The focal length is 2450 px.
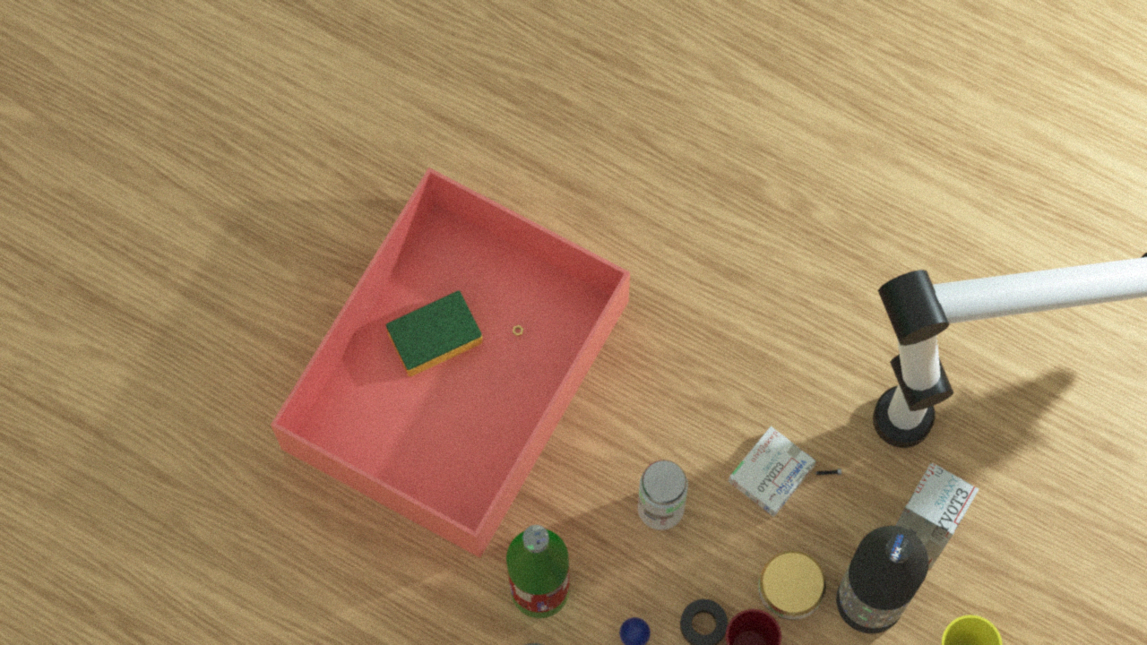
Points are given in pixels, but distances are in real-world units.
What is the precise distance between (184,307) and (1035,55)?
1.22 m

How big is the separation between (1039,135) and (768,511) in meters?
0.65

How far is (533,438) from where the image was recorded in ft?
10.16

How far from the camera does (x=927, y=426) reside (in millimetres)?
3189

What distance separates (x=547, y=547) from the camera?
290.4 centimetres

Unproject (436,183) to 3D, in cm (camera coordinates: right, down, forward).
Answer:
(-18.0, -18.4, 323.6)

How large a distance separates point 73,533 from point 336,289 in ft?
1.54

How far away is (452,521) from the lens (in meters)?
3.06

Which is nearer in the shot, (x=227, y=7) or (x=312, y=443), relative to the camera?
(x=312, y=443)

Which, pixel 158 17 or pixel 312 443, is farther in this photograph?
pixel 158 17

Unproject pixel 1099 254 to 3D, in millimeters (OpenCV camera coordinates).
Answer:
(707, -91, 3298)

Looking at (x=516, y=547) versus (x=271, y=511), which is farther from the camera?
(x=271, y=511)

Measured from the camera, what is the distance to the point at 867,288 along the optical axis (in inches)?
129.29

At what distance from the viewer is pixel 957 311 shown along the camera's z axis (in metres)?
2.71

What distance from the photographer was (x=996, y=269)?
129.61 inches

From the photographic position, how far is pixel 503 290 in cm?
328.2

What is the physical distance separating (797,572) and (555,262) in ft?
1.73

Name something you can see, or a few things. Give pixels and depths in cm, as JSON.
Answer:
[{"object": "bottle", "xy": [882, 579], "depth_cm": 290.2}, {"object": "jar", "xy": [662, 494], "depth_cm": 305.0}]
